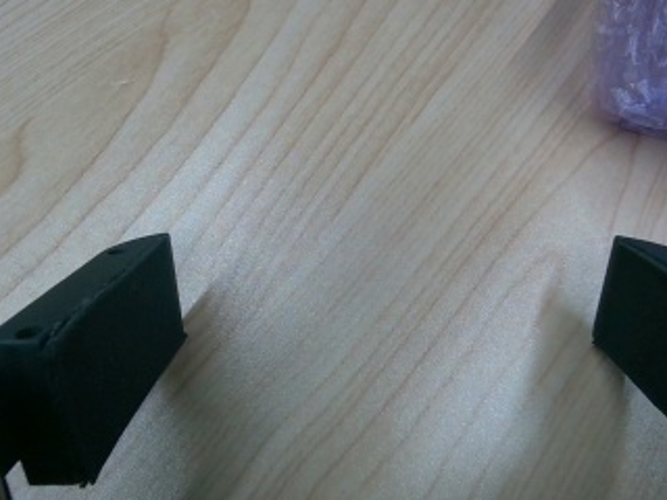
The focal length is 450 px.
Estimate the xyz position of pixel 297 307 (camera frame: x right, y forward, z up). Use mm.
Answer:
(-8, 101, -13)

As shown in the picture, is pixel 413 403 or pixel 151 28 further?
pixel 151 28

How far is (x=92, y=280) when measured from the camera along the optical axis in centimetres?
6.8

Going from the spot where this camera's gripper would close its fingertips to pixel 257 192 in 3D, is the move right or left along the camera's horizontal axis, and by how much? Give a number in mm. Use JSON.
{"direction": "left", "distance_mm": 33}

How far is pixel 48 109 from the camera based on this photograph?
0.127 meters

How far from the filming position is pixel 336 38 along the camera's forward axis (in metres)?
0.135

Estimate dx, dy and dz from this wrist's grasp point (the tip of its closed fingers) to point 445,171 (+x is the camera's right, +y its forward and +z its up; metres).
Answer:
(0.015, 0.001, 0.027)

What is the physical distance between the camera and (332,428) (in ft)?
0.294

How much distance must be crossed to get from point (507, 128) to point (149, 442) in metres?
0.113

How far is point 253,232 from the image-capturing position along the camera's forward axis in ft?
0.357

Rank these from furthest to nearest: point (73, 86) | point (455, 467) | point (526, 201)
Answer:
point (73, 86) → point (526, 201) → point (455, 467)

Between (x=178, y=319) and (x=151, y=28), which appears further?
(x=151, y=28)

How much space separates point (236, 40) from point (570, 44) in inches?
3.92

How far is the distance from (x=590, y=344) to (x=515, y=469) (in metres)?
0.031

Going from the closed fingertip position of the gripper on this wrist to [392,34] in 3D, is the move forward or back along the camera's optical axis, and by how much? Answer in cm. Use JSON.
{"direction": "forward", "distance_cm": 2.2}

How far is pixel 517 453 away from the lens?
8.6cm

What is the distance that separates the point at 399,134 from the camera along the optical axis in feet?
0.392

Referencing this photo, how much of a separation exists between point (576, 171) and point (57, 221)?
0.425 ft

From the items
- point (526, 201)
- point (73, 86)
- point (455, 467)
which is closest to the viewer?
point (455, 467)

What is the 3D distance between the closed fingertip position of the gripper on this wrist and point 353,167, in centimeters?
3.0

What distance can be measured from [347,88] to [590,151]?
67mm

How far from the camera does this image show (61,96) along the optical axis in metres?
0.128

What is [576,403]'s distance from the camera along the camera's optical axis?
0.090m

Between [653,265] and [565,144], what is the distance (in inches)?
2.09

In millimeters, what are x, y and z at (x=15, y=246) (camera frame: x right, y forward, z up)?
(-75, 109, 1)

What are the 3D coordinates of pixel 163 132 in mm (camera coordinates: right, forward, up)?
(-45, 122, 31)

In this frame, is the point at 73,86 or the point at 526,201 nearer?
the point at 526,201
